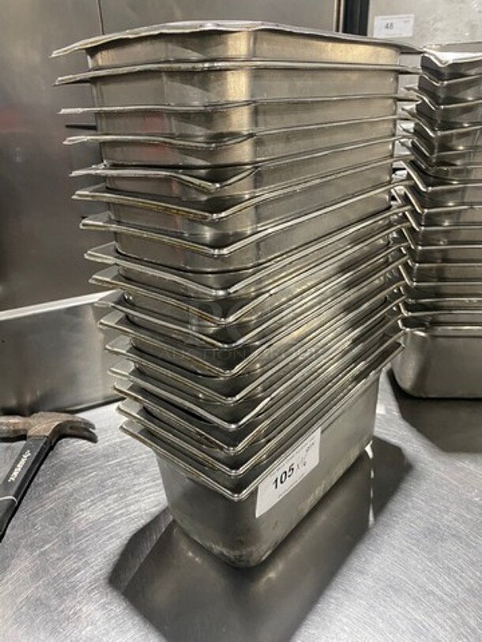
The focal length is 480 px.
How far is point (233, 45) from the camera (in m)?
0.388
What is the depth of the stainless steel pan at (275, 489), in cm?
59.2
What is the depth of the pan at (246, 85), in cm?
46.0
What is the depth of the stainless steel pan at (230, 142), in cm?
47.8
